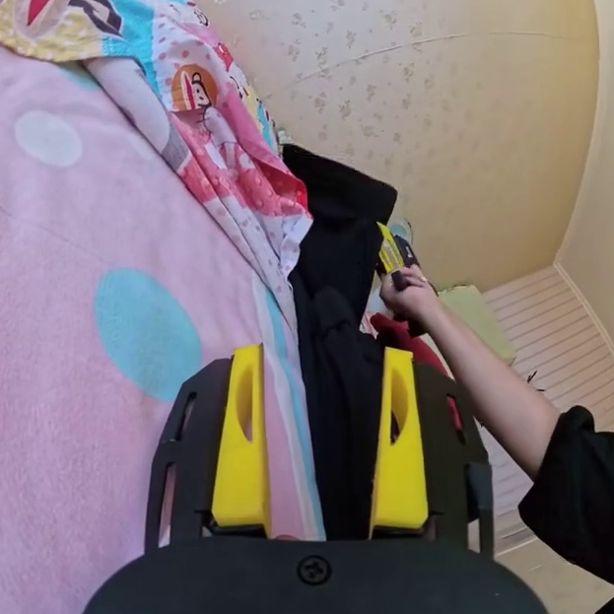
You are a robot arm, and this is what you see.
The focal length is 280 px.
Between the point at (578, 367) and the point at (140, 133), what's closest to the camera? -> point at (140, 133)
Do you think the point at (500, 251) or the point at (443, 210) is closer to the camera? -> point at (443, 210)
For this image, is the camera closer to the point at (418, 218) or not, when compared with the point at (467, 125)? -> No.
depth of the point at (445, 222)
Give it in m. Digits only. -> 1.88
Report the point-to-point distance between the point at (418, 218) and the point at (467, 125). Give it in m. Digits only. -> 0.73
